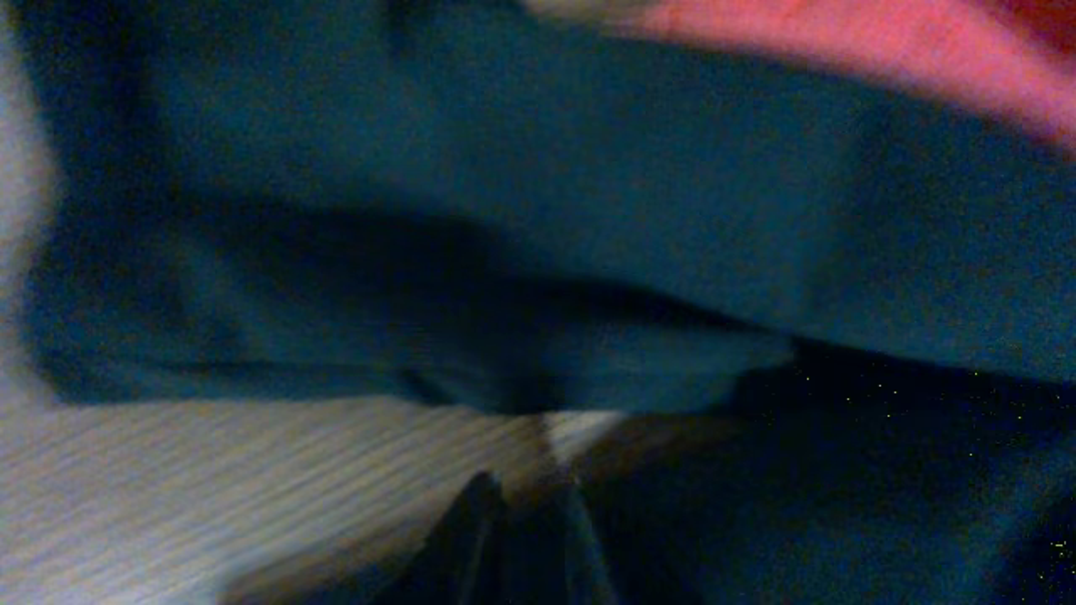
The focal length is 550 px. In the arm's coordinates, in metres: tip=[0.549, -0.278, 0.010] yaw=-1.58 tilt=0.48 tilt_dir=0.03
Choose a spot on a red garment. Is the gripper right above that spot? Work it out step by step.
Red garment: at (977, 52)
Going straight down, the gripper lands at: (533, 486)
Offset right in the image ≈ 0.086 m
Offset up in the image ≈ 0.085 m
Image right, in the arm's axes = (cos(yaw), sin(yaw)) = (cos(-1.58), sin(-1.58)) = (-0.009, -1.000)
Image up, in the arm's axes = (-sin(yaw), cos(yaw)) = (1.000, -0.009)
Move = offset right × image right + offset up × image up = 0.086 × (-0.009, -1.000) + 0.085 × (1.000, -0.009) = (0.084, -0.087) m
Goal = tip + move = (0.549, -0.278) + (0.084, -0.087) = (0.633, -0.365) m
Length of the move = √(0.084² + (-0.087)²) = 0.121 m
Lined up (within 0.02 m)? 0.121 ≥ 0.02, so no
